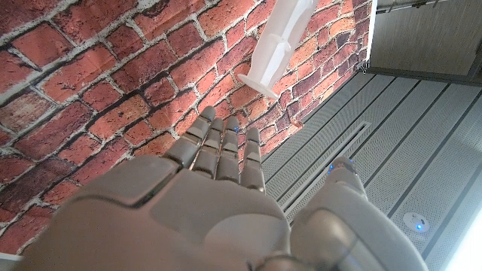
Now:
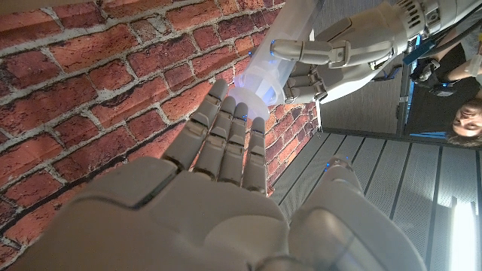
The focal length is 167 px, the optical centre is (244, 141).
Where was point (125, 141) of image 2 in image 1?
[167, 56]
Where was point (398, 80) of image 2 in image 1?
out of view
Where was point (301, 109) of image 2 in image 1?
[349, 35]
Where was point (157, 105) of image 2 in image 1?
[194, 16]
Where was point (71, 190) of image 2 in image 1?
[128, 101]
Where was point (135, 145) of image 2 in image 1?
[176, 61]
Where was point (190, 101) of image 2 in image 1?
[227, 14]
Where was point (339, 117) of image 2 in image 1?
[392, 53]
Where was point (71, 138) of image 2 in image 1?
[121, 50]
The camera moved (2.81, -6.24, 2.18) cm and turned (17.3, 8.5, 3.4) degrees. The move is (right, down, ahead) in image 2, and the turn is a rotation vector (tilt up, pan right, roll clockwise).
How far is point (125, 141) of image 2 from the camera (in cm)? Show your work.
Same point in image 1: (167, 56)
Lens distortion: small, but non-square pixels can throw off triangulation
Depth by eye ≈ 46.4 cm
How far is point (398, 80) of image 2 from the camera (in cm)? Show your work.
Same point in image 1: out of view, so can't triangulate
Depth by eye ≈ 159.0 cm
